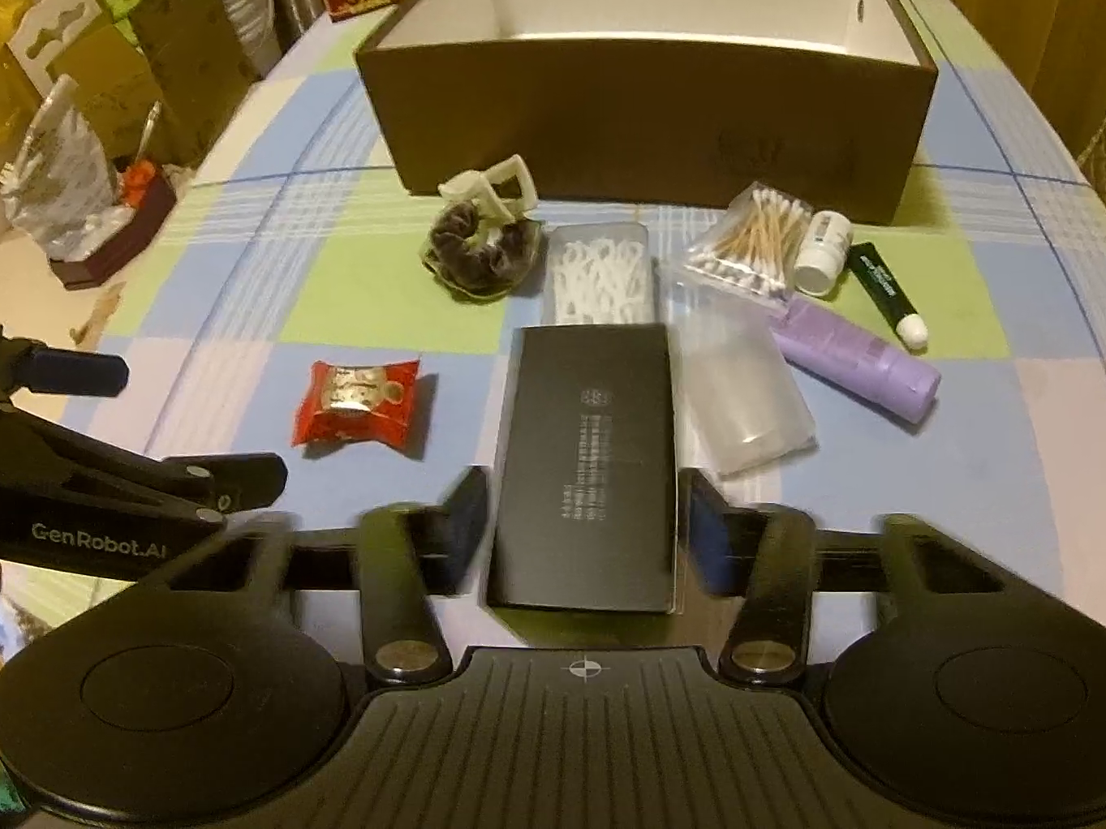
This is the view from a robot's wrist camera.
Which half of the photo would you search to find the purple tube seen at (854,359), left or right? right
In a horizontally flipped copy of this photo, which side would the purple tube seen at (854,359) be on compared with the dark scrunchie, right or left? left
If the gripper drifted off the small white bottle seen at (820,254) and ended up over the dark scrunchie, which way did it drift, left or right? left
